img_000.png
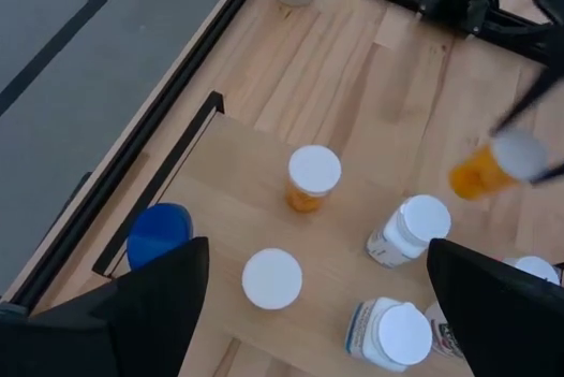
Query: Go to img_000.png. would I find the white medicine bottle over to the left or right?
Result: right
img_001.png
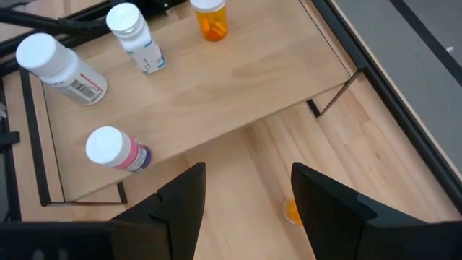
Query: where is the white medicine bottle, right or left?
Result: left
